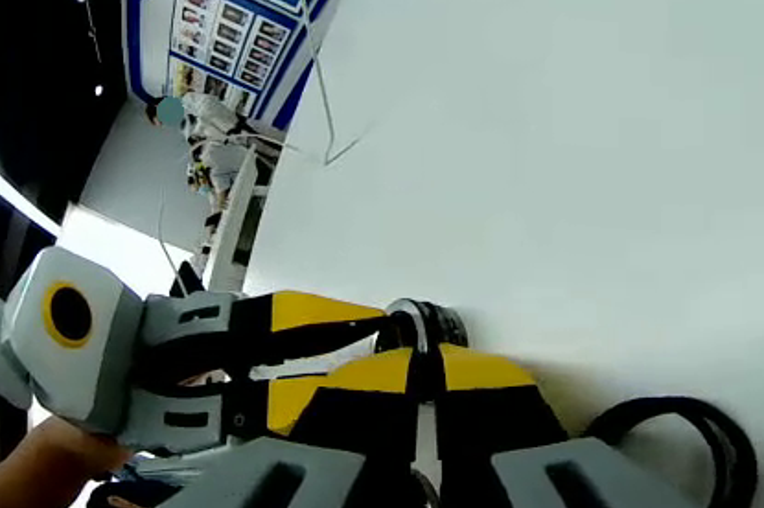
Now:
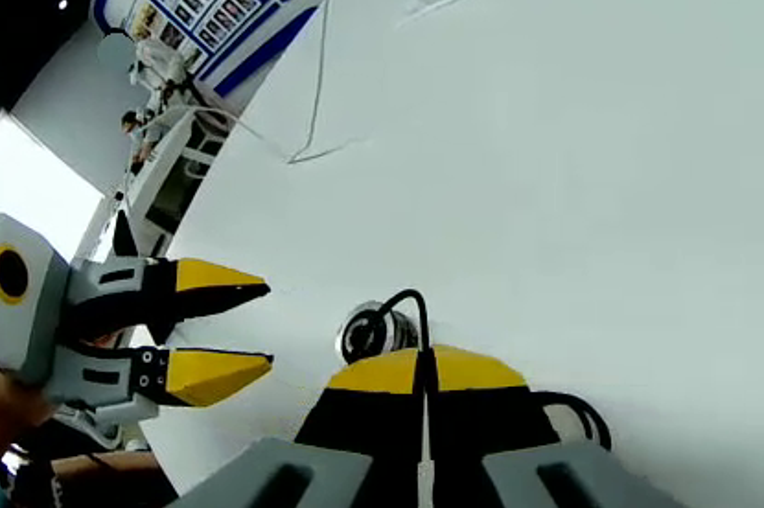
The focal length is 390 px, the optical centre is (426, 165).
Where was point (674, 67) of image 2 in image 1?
out of view
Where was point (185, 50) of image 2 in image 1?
[231, 96]
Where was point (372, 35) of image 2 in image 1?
[379, 16]
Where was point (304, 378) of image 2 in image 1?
hidden
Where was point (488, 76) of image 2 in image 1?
[485, 3]
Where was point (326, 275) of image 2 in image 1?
[358, 277]
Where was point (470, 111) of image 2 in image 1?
[472, 46]
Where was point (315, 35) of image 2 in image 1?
[334, 38]
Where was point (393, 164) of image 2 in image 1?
[406, 134]
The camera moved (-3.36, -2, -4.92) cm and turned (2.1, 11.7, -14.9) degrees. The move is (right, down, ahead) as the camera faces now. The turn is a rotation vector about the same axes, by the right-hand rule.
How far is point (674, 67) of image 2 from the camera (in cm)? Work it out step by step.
Match in image 1: out of view, so can't triangulate
Depth ~ 18.2 cm
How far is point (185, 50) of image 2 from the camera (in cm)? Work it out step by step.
Match in image 1: (231, 96)
Lens distortion: too large to triangulate
Depth ~ 317.1 cm
